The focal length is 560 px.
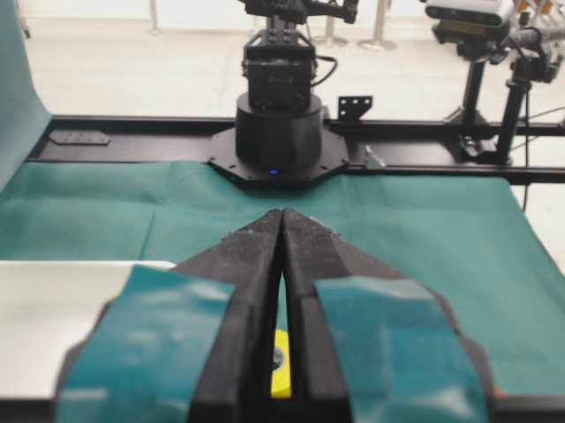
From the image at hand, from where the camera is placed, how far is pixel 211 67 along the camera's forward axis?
3.360 metres

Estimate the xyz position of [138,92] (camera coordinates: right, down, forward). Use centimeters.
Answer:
(-72.3, -59.9, 294.8)

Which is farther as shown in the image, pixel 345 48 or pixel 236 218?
pixel 345 48

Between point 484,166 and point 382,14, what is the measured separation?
3.279 metres

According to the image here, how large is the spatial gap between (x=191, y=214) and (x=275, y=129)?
163 mm

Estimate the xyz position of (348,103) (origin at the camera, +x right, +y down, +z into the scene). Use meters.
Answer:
(0.124, -0.177, 0.963)

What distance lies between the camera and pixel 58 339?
0.101 m

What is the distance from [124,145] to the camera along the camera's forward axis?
904 mm

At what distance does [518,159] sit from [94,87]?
2.565 meters

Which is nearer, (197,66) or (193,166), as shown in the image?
(193,166)

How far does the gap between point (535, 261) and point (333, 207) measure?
0.252 m

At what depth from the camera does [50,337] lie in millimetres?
98

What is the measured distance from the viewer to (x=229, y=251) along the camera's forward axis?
0.085 metres

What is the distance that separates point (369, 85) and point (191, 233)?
8.349 feet

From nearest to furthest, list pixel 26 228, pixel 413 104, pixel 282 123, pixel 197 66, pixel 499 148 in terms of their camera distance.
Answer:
pixel 26 228, pixel 282 123, pixel 499 148, pixel 413 104, pixel 197 66

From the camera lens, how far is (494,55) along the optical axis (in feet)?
2.304

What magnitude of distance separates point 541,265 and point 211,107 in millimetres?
2318

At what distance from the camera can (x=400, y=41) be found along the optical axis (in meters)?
3.808

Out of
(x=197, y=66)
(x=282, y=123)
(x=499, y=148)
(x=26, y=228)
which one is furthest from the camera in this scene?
(x=197, y=66)

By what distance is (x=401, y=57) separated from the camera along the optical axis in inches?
138.14

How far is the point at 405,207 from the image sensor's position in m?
0.748

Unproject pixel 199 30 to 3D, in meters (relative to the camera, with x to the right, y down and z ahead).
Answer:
(-0.540, -1.244, 3.947)

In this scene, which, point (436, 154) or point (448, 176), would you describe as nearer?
point (448, 176)
